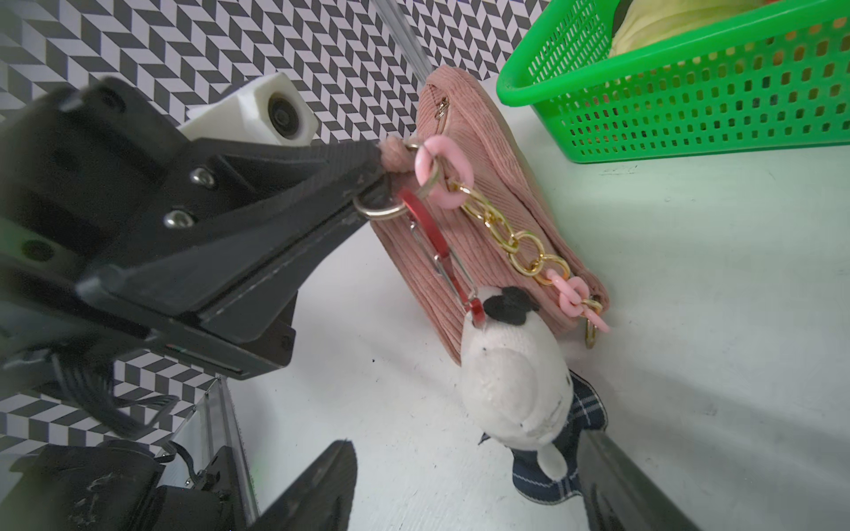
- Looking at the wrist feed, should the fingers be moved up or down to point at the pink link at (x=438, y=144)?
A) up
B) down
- A
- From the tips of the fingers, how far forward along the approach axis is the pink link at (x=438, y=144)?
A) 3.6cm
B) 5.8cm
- B
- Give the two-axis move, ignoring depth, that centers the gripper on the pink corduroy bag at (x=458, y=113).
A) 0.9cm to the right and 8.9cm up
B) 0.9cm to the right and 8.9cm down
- A
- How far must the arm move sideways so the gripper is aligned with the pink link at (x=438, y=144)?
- 0.5cm to the left
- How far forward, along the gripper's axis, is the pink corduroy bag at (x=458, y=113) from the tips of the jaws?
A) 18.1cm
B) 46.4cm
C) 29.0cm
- A
